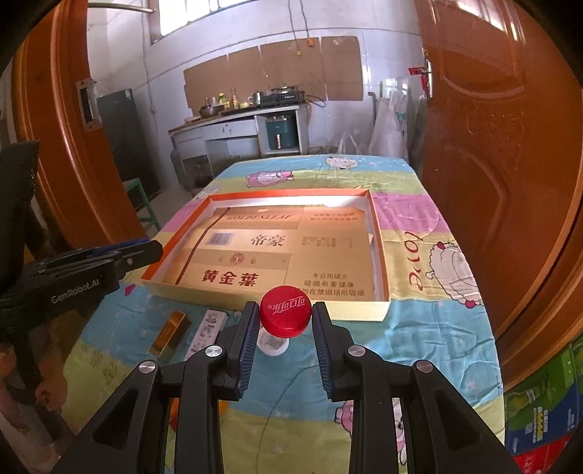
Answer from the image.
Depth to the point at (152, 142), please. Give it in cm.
228.3 centimeters.

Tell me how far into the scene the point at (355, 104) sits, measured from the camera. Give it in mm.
1650 millimeters.

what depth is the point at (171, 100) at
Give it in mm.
1911 millimeters.

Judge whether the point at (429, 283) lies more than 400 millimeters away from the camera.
Nope.

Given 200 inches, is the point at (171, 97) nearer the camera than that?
Yep.

